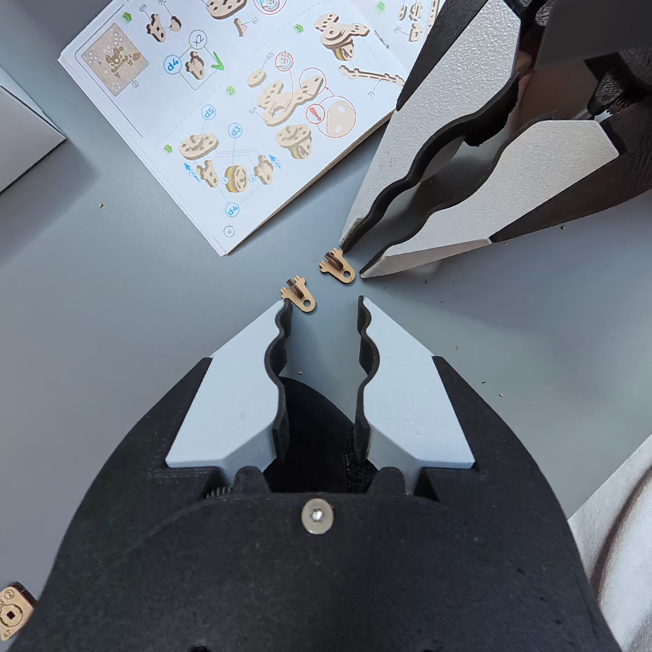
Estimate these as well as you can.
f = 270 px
Of the open instruction booklet located at <247, 106> and the pale sleeve located at <617, 529>, the shallower in depth is the open instruction booklet.
The camera is separated from the surface at <2, 17> by 150 mm.
Of the pair the surface at <50, 447> and the surface at <403, 141>, the one farther out is the surface at <50, 447>.
From the viewpoint of this photo, the surface at <138, 8> is 148 mm away.
A straight line from the open instruction booklet located at <247, 106> to the pale sleeve located at <617, 529> would be 350 mm long.
In camera coordinates, the surface at <605, 429> has a depth of 164 mm.
The surface at <521, 327> appears at a camera distance of 163 mm.
